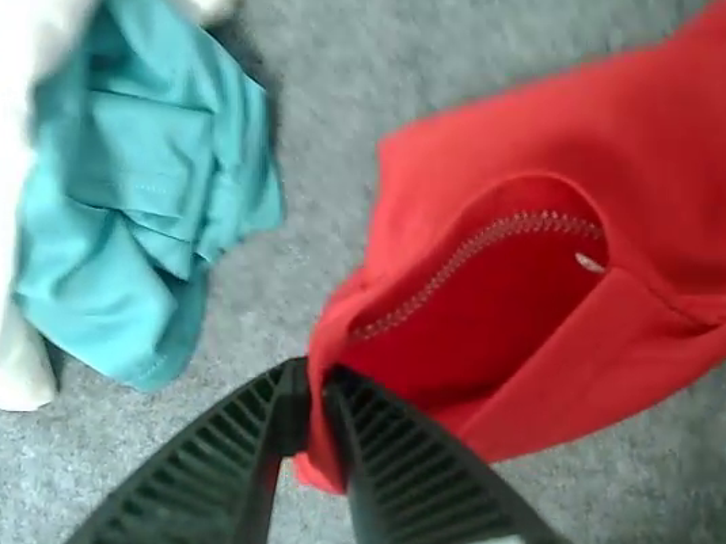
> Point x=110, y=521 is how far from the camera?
3.3 inches.
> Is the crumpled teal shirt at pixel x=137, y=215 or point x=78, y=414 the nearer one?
The crumpled teal shirt at pixel x=137, y=215.
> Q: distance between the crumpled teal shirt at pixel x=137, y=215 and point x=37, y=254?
1.6 inches.
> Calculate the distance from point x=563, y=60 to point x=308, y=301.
5.5 inches.
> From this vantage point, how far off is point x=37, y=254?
9.6 inches.
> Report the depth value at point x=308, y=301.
10.3 inches.
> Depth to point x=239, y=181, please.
9.8 inches.
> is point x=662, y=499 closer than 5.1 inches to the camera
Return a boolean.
False
